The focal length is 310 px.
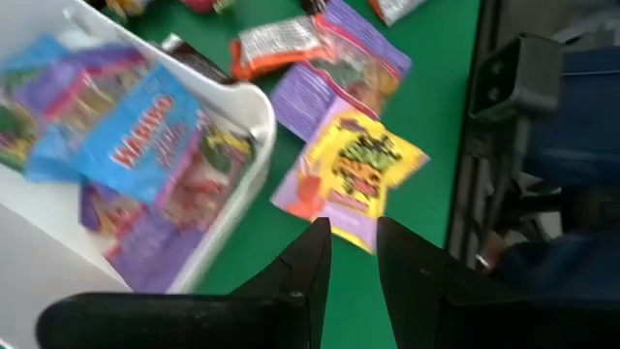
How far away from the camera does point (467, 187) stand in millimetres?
219

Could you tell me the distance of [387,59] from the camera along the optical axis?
0.218m

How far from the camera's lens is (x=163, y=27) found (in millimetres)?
223

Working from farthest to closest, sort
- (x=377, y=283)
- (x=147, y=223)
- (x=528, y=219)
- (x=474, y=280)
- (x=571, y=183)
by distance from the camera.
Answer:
(x=528, y=219), (x=571, y=183), (x=377, y=283), (x=147, y=223), (x=474, y=280)

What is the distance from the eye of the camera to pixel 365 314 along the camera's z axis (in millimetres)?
203

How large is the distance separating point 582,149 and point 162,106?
0.506 m

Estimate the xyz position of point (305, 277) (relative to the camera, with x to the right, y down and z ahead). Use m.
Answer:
(-0.001, 0.021, 0.065)

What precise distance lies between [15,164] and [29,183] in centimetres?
3.7

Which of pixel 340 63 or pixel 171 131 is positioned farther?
pixel 340 63

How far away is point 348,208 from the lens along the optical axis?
0.620 ft

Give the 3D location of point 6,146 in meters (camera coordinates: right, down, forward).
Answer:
(-0.165, -0.017, 0.168)

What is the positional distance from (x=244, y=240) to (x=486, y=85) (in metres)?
0.188

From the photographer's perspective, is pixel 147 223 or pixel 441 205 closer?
pixel 147 223

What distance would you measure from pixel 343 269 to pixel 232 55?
0.168 m

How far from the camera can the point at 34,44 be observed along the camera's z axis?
0.202m

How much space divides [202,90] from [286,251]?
5.24 inches

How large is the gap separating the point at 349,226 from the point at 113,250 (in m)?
0.143

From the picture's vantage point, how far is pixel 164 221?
188mm

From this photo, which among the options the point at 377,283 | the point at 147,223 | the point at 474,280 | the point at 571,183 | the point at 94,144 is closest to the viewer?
the point at 474,280

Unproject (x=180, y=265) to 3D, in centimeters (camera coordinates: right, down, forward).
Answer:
(-8.0, 5.3, 18.8)

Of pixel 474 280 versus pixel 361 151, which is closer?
pixel 474 280

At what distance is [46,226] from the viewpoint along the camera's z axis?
0.196 meters

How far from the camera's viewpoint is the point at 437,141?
222mm
